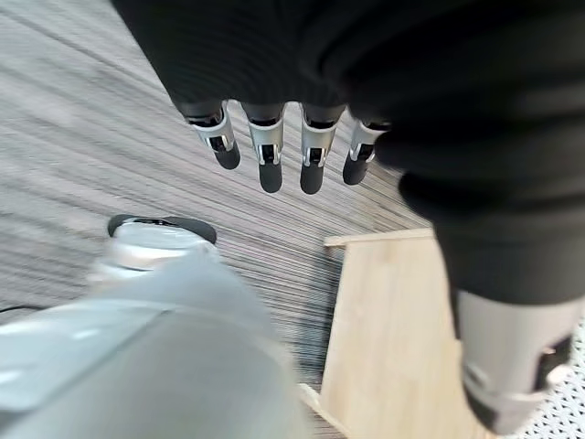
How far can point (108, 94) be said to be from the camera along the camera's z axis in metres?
0.49

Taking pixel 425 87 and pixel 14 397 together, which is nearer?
pixel 425 87

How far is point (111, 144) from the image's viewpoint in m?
0.49

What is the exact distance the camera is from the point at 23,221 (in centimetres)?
43.2

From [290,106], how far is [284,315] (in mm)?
505

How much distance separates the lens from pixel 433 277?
1.591 ft

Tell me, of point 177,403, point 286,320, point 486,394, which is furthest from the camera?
point 286,320

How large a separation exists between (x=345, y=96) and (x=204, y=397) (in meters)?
0.15

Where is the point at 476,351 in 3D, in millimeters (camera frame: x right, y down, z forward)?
(46, 30, 74)

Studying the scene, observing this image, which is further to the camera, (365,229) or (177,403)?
(365,229)

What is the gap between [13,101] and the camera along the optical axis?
1.385ft

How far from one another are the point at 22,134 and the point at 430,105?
1.959ft

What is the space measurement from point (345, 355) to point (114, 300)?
1.650ft

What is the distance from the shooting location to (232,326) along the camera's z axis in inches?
7.80

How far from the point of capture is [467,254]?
62mm

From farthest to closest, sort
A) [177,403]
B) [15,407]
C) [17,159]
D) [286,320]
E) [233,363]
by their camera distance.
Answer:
1. [286,320]
2. [17,159]
3. [233,363]
4. [177,403]
5. [15,407]

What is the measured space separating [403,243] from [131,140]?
1.756 ft

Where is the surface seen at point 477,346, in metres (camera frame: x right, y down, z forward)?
(0.046, 0.028, 0.073)

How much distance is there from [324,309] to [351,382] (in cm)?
22.9

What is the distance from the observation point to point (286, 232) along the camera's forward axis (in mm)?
688

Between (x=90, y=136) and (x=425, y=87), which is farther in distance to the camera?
(x=90, y=136)

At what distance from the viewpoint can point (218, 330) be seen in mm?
189

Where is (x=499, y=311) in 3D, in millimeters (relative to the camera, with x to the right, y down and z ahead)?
(45, 17, 63)
